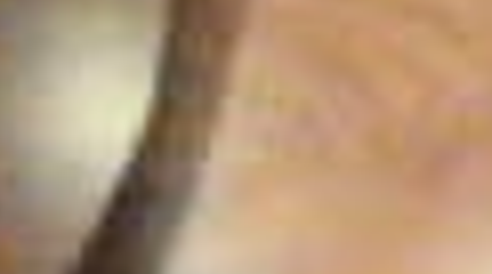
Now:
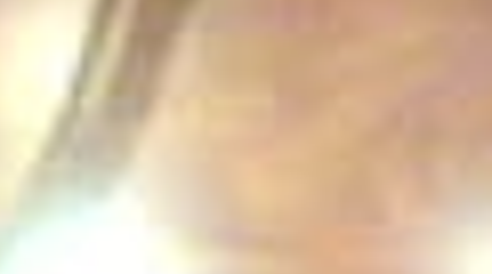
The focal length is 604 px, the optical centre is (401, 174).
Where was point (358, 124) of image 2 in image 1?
out of view
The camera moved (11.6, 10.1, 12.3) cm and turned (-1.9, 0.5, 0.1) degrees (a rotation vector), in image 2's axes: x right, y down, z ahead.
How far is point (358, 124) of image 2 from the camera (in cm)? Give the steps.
Match in image 1: out of view, so can't triangulate
Depth ≈ 14.9 cm
